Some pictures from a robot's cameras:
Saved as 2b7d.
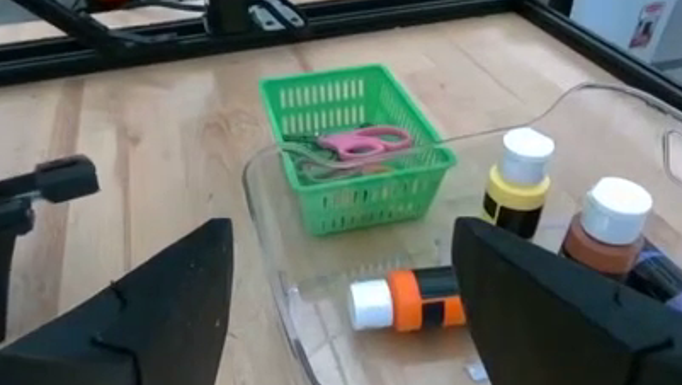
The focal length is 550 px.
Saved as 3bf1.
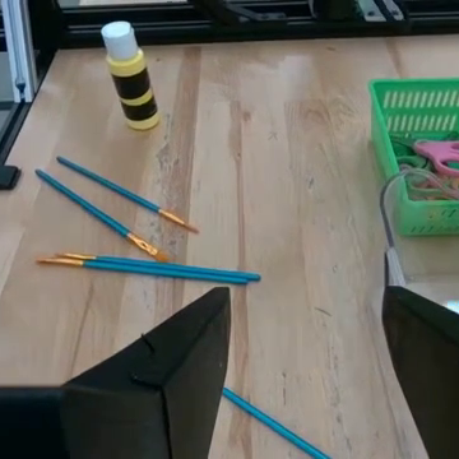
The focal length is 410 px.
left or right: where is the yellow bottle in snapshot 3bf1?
left
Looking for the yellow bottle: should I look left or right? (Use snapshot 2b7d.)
right
